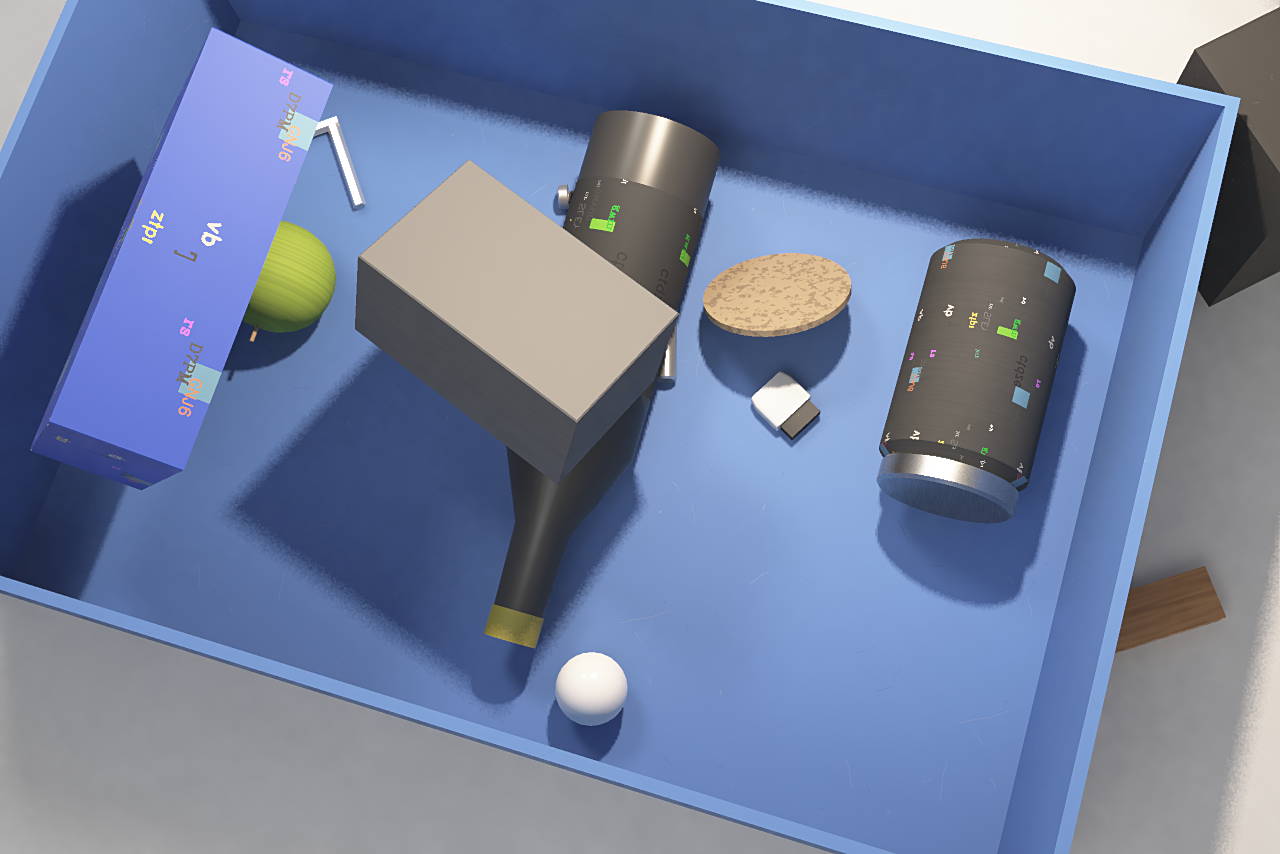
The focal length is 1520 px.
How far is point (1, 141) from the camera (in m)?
0.98
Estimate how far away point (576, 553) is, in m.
0.88
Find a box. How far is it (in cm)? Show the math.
Position in the image: (183, 266)
Edge pixels: (118, 237), (251, 292)
Size in pixels = sqrt((251 - 118)^2 + (292 - 237)^2) = 144 px
Real size: about 6.5 cm
Distance from the camera = focal length * real size / size in pixels = 1520 * 6.5 / 144 = 68.6 cm
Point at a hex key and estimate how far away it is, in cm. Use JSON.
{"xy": [343, 159], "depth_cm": 95.1}
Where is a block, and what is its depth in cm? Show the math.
Position in the image: (1168, 608)
Edge pixels: (1154, 582), (1170, 635)
Size in pixels = sqrt((1170 - 1154)^2 + (635 - 582)^2) = 55 px
Real size: about 2.9 cm
Distance from the camera = focal length * real size / size in pixels = 1520 * 2.9 / 55 = 80.1 cm
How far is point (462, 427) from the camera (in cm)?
90.5
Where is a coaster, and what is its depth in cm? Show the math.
Position in the image: (777, 294)
Edge pixels: (704, 307), (850, 282)
Size in pixels = sqrt((850 - 704)^2 + (307 - 282)^2) = 148 px
Real size: about 8.5 cm
Distance from the camera = focal length * real size / size in pixels = 1520 * 8.5 / 148 = 87.3 cm
